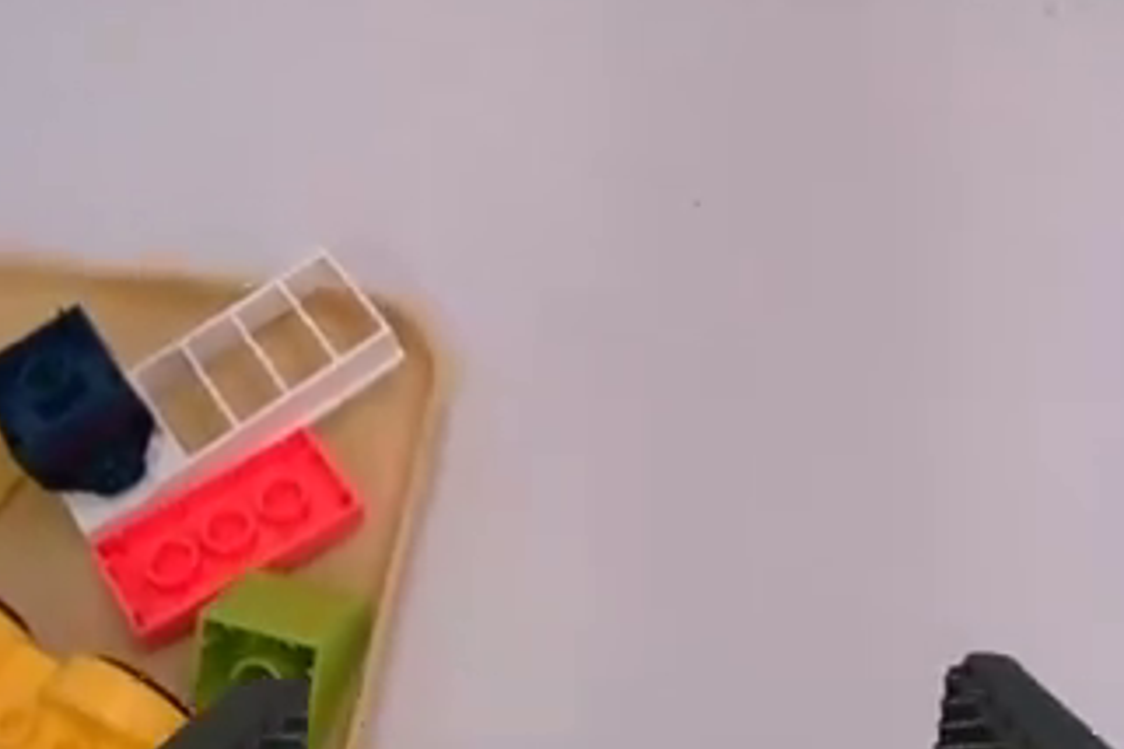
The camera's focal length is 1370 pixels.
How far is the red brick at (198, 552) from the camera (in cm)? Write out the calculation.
Actual size ≈ 6.3 cm
Endpoints: (117, 597), (341, 474)
Size in the image = √((341 - 117)² + (597 - 474)²) = 256 px
Distance = focal length × actual size / size in the image = 1370 × 6.3 / 256 = 33.7 cm
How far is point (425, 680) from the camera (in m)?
0.344
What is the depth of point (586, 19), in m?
0.513
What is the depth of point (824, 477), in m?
0.382
